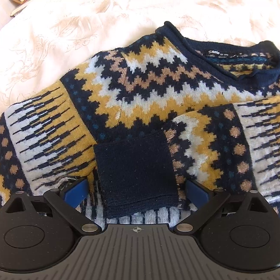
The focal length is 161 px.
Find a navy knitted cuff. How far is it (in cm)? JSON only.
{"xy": [136, 172], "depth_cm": 13.5}
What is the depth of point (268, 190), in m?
0.114
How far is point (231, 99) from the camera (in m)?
0.148
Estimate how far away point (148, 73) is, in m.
0.164
